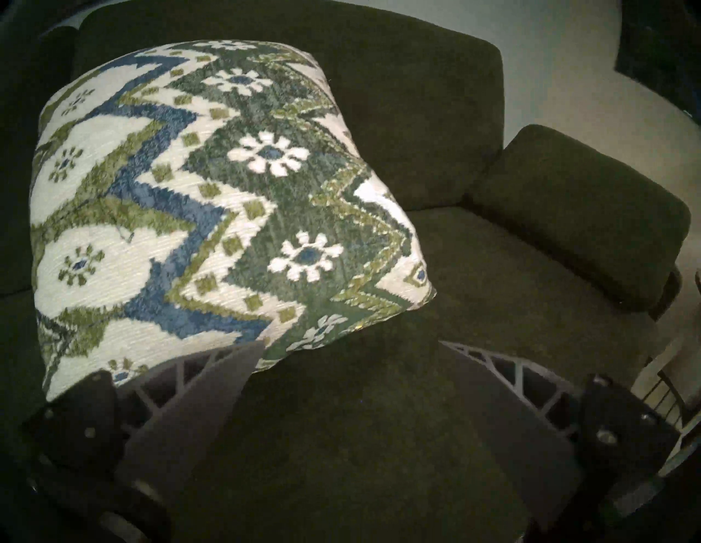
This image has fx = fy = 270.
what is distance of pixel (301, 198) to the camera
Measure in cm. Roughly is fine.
20 centimetres
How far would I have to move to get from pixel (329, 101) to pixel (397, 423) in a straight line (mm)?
332 millimetres
